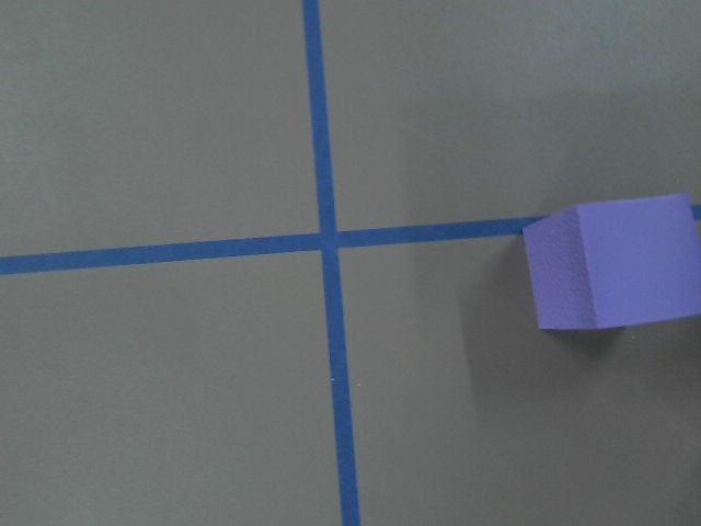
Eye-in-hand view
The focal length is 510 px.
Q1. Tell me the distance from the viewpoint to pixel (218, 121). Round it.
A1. 29 cm

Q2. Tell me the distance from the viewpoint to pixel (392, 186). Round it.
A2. 29 cm

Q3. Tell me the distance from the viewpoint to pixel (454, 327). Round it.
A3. 29 cm

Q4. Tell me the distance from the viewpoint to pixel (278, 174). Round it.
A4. 29 cm

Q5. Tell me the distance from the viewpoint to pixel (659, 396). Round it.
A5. 29 cm

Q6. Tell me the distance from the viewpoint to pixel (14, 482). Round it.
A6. 27 cm

